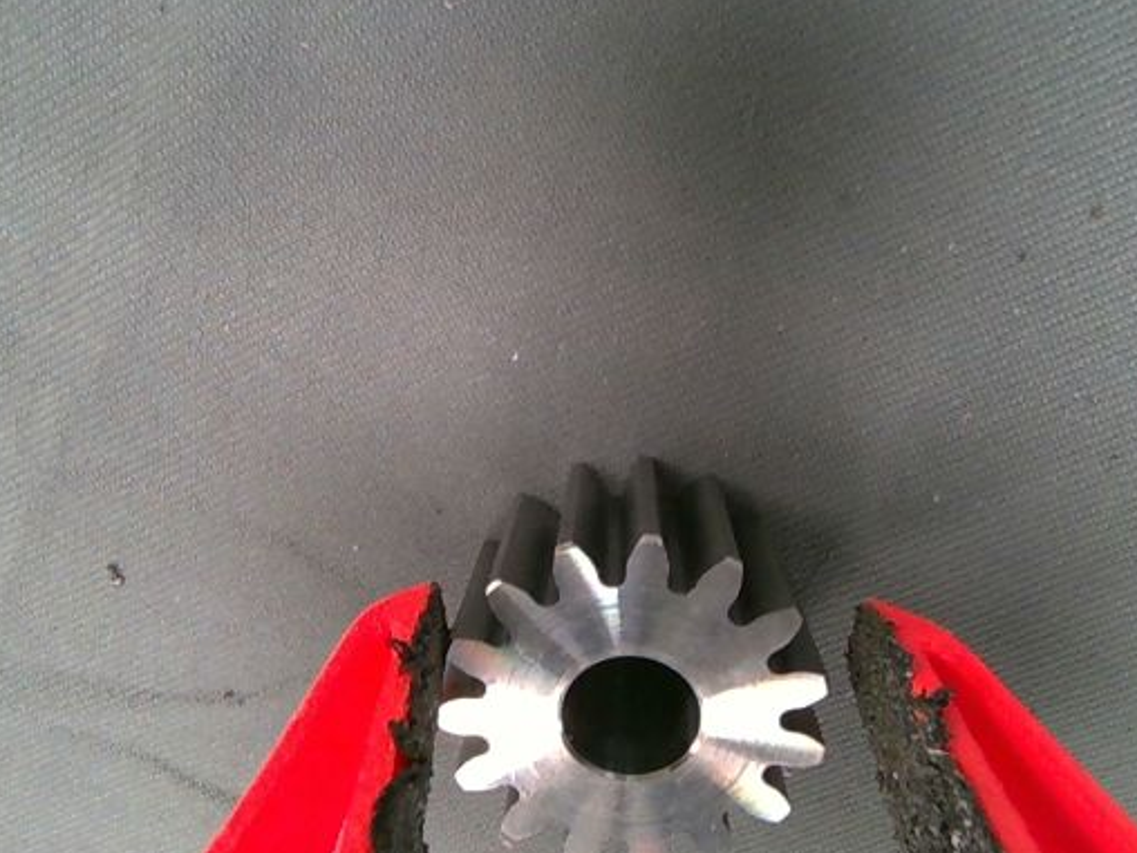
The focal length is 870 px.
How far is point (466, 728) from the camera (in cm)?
9.2
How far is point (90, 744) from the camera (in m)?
0.127
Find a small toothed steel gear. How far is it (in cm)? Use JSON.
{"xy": [636, 681], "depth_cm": 9.5}
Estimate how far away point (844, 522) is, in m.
0.112
